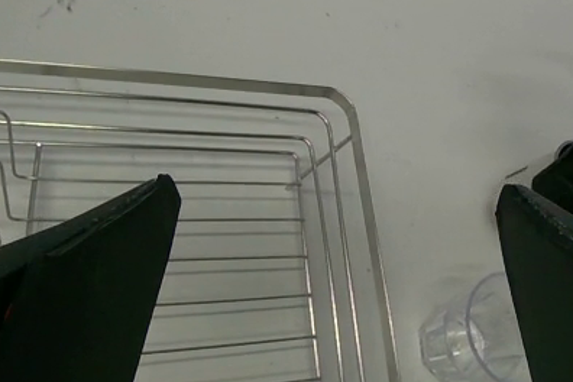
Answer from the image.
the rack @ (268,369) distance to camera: 41.5 cm
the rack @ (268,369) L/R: left
